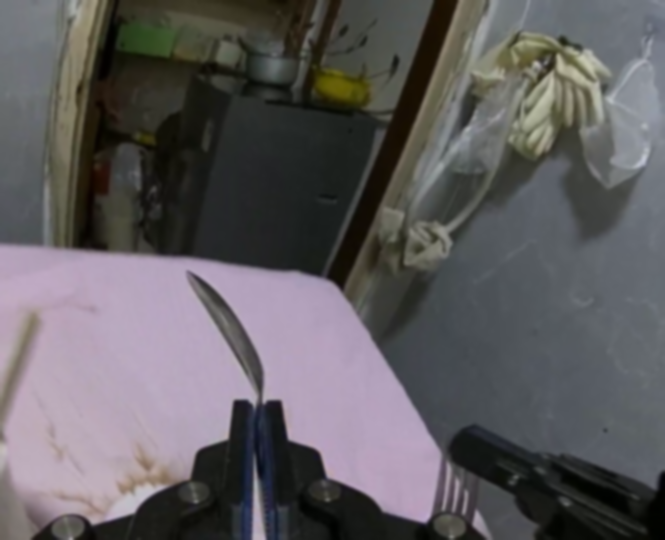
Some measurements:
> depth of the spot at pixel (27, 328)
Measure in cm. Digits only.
24.3
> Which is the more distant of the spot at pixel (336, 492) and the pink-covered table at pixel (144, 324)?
pink-covered table at pixel (144, 324)
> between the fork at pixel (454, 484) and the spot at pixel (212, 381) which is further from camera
spot at pixel (212, 381)
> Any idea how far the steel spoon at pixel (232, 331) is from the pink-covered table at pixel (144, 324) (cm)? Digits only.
21.8
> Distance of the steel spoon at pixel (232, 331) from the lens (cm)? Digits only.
14.4
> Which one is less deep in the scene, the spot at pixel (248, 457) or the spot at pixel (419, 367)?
spot at pixel (248, 457)
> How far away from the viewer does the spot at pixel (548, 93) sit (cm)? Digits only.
62.6
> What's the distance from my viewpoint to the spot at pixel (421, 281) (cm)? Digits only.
100.8
